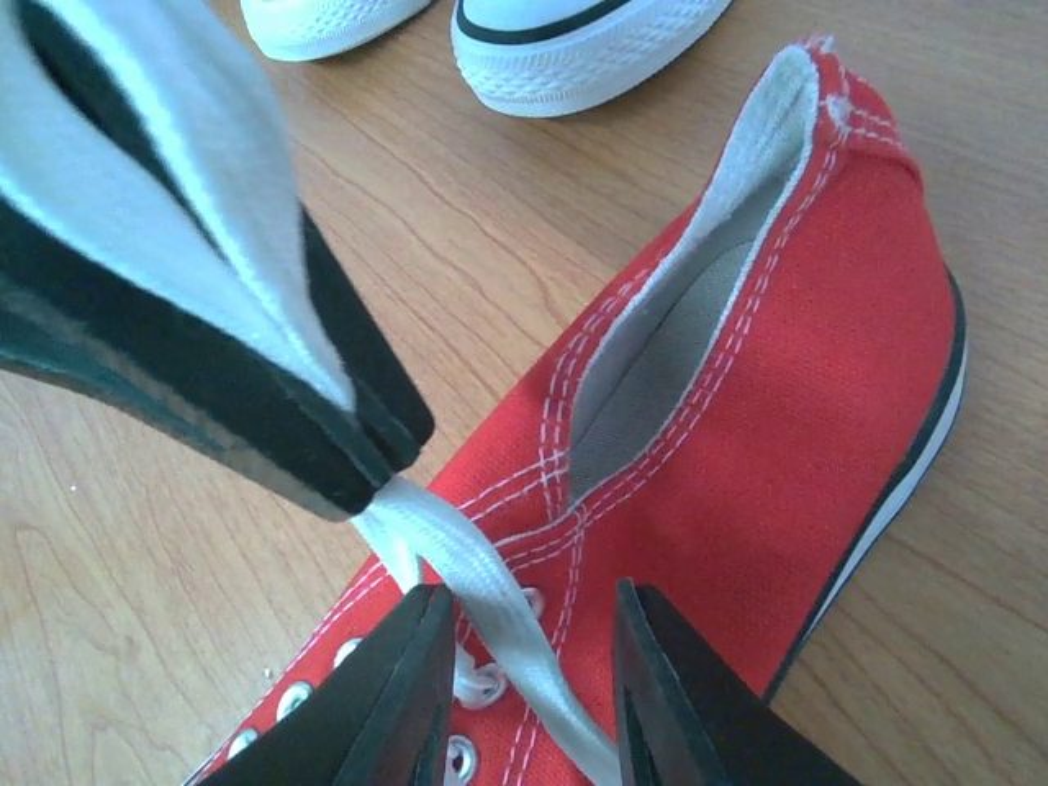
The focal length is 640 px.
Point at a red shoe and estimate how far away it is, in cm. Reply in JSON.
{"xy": [732, 421], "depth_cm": 11.5}
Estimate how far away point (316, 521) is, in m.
0.193
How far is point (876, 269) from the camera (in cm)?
10.8
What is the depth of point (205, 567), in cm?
20.3
